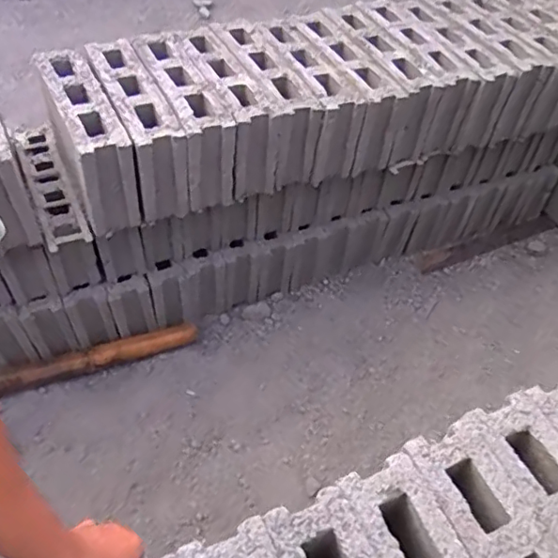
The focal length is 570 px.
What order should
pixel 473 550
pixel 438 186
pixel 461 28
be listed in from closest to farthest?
pixel 473 550 → pixel 461 28 → pixel 438 186

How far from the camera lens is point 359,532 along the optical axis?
0.614 meters

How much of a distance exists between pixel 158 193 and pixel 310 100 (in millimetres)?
365

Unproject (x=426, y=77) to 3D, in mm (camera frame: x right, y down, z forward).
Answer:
(324, -444, 1251)

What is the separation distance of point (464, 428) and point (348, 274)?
0.987 meters

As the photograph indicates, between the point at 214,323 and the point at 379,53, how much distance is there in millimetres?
797

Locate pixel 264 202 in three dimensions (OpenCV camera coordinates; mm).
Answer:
(-36, -188, 1390)

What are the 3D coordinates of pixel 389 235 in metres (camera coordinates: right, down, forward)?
(0.322, -0.127, 1.653)

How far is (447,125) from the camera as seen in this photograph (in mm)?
1357

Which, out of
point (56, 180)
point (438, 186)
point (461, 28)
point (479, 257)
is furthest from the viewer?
point (479, 257)

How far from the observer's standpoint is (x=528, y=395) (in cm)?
75.2

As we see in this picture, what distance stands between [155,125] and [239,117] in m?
0.161

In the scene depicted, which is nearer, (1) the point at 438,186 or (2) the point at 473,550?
(2) the point at 473,550

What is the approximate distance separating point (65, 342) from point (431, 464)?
39.97 inches

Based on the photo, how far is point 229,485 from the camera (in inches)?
49.84

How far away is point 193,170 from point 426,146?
59.5 cm

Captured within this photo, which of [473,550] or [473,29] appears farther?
[473,29]

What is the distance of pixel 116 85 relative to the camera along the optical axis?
45.36 inches

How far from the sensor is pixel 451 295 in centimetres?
167.0

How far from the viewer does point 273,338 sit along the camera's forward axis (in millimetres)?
1552

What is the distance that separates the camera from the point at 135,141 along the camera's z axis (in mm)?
1045

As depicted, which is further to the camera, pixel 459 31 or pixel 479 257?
pixel 479 257

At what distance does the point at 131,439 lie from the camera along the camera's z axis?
4.350 ft
